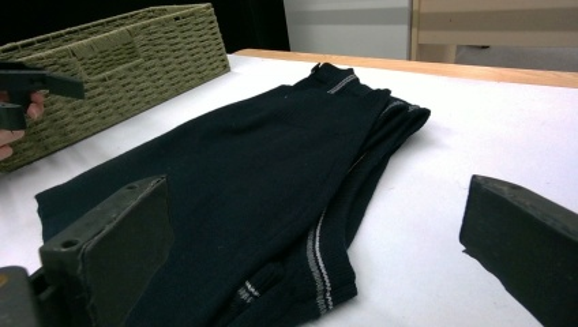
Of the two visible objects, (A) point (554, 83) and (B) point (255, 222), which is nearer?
(B) point (255, 222)

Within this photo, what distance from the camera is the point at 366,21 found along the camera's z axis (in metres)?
1.460

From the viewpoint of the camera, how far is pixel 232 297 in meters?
0.161

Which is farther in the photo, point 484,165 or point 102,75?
point 102,75

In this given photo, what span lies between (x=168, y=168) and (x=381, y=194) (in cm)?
20.8

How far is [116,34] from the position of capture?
42.0 centimetres

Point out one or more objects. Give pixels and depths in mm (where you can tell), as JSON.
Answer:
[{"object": "white table", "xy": [477, 128], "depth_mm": 268}, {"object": "green woven basket", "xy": [130, 61]}, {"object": "folded black knit garment", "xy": [273, 184], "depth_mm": 238}]

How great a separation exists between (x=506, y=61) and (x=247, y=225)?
211.2 cm

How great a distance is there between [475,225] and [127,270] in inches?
3.58

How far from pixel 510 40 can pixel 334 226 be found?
137.4cm

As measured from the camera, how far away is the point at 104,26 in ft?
2.026

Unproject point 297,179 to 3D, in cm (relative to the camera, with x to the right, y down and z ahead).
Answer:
(0.7, 1.3, 23.1)

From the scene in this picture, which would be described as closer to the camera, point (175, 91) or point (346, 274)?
point (346, 274)

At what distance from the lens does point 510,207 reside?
0.072m

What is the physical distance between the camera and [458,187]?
0.213 metres

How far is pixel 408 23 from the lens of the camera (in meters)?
1.336

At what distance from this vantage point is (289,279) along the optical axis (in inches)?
6.43

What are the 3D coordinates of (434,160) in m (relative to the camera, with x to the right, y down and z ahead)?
(0.120, -0.002, 0.243)
